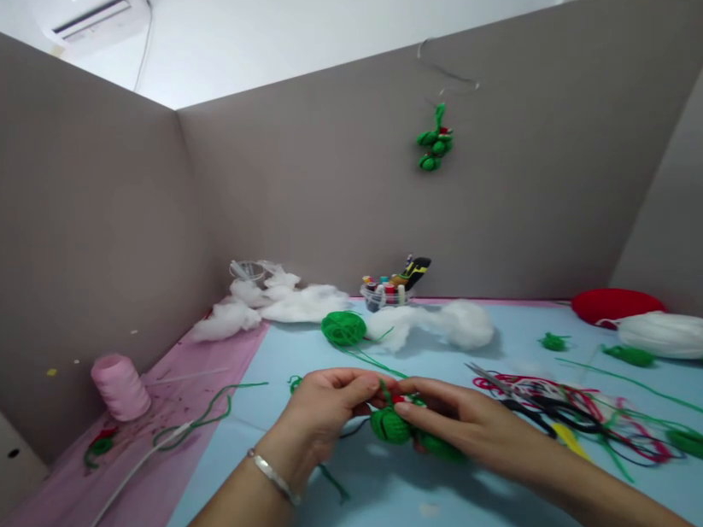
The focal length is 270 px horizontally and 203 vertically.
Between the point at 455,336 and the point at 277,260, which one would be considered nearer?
the point at 455,336

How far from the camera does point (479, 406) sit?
0.265 m

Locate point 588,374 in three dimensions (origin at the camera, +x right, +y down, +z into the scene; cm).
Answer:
(28.2, 19.2, 48.5)

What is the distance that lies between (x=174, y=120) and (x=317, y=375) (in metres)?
0.689

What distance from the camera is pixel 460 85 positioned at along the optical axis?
0.527 metres

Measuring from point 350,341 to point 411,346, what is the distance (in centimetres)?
10.4

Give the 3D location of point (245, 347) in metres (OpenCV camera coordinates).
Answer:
(-0.184, 0.206, 0.454)

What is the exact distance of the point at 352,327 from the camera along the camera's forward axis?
1.552 feet

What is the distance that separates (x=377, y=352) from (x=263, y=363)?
0.618 feet

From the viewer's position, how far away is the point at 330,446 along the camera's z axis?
0.231m

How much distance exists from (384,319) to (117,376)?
1.348 ft

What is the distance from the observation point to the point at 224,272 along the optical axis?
601mm

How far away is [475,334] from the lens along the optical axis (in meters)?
0.486

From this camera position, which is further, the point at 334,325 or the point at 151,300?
the point at 151,300

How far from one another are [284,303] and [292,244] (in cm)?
19.0

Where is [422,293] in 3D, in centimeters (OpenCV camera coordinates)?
(15.3, 9.8, 75.5)

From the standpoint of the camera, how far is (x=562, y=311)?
68.3 cm

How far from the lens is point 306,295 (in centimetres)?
59.1

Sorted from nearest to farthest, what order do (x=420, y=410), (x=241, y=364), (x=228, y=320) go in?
1. (x=420, y=410)
2. (x=241, y=364)
3. (x=228, y=320)

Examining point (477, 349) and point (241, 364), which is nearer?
point (241, 364)

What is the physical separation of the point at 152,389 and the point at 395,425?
1.091ft

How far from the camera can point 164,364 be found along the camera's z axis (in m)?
0.378

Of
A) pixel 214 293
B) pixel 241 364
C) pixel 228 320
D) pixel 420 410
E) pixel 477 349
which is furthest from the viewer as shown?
pixel 214 293
